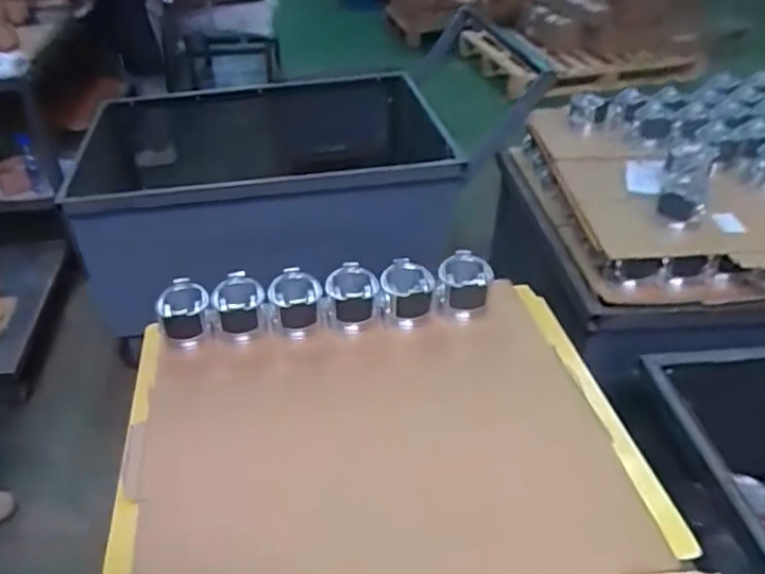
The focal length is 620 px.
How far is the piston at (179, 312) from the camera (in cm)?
100.0
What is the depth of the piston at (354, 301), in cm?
101.4
